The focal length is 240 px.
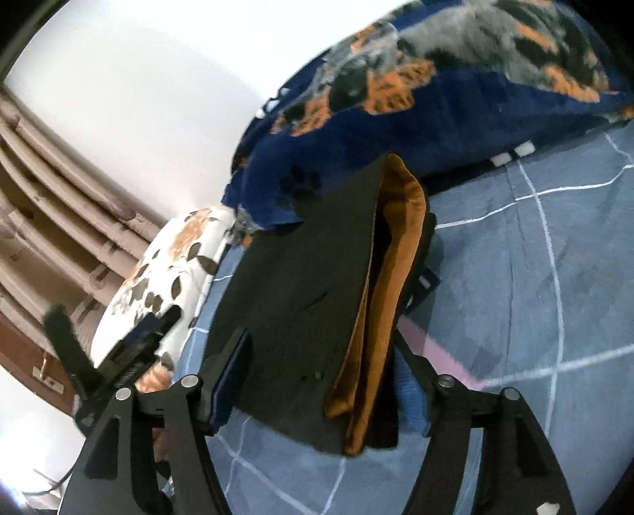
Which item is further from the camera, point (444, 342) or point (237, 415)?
point (237, 415)

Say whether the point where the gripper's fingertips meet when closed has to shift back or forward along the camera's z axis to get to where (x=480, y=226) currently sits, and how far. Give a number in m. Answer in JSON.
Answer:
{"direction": "forward", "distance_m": 0.025}

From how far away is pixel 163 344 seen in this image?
45.4 cm

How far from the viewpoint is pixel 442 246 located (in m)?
0.173

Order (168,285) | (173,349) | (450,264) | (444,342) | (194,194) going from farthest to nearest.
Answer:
(194,194) > (168,285) > (173,349) > (450,264) > (444,342)

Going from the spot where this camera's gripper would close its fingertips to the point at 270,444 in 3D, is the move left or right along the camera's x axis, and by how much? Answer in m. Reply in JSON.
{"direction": "left", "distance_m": 0.044}

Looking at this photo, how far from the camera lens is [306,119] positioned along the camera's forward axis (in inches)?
9.61

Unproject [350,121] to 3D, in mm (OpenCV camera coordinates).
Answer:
(33, -143, 202)

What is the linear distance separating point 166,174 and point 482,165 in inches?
31.03

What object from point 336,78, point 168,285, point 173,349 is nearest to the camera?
point 336,78

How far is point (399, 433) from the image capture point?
122 millimetres

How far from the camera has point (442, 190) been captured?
0.196 metres

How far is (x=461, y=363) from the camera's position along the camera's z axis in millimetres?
120

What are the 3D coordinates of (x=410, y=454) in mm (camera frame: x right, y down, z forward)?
(58, 114, 108)

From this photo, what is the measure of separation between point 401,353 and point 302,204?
0.236m

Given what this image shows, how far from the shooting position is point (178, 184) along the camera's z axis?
0.650 metres

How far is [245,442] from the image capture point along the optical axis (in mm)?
202

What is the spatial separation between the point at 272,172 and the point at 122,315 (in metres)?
0.600

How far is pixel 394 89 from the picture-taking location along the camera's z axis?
16.3cm

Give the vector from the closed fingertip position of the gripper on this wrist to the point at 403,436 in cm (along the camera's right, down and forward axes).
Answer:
(5.4, 6.8, -1.0)

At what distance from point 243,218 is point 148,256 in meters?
0.488

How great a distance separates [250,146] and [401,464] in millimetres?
486

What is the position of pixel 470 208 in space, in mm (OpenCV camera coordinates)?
(128, -50, 167)

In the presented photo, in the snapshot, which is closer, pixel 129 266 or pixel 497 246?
pixel 497 246

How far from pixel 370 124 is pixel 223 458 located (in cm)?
38.8

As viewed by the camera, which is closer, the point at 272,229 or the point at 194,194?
the point at 272,229

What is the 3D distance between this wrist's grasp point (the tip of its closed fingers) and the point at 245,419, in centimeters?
17.6
